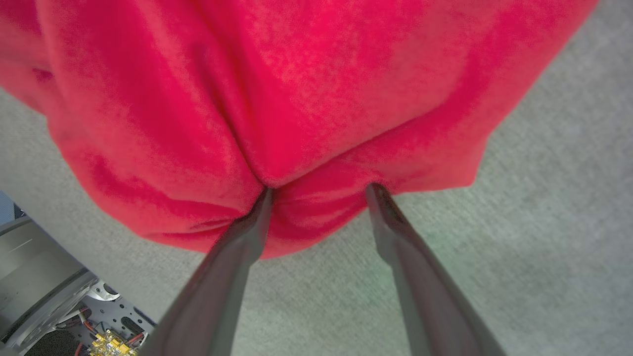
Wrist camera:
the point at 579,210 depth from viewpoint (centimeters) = 8.4
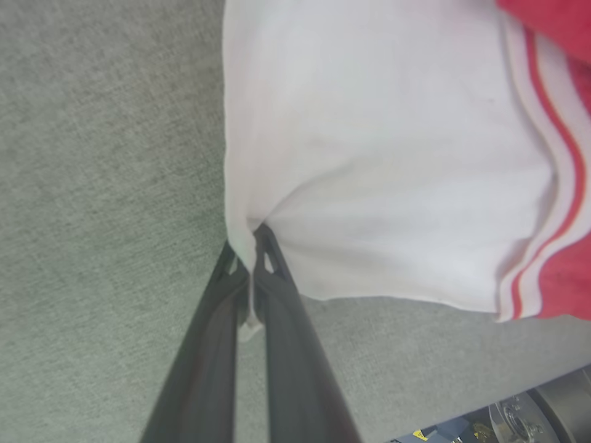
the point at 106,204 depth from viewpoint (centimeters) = 9.0
